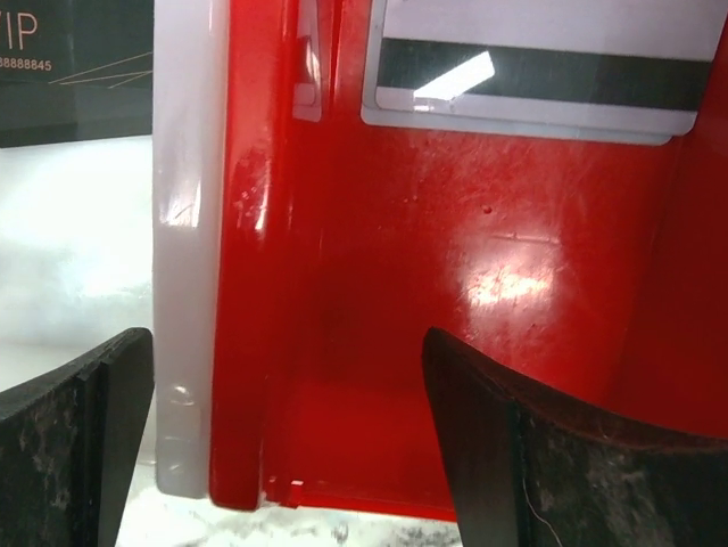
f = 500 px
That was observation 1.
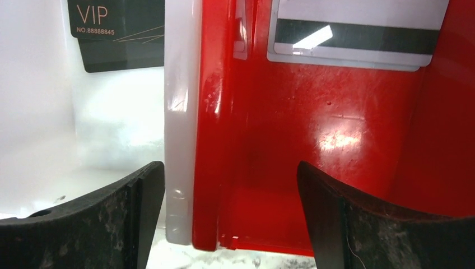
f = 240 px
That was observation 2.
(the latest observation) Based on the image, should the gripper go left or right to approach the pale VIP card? right
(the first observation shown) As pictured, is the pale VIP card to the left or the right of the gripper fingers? right
